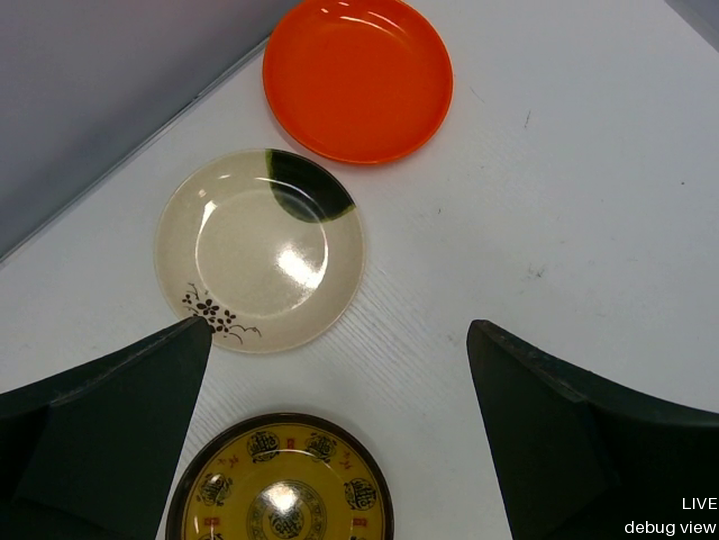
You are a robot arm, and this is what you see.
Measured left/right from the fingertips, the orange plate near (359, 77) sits 0.7cm to the right.
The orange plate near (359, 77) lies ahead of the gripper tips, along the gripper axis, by 27.0cm.
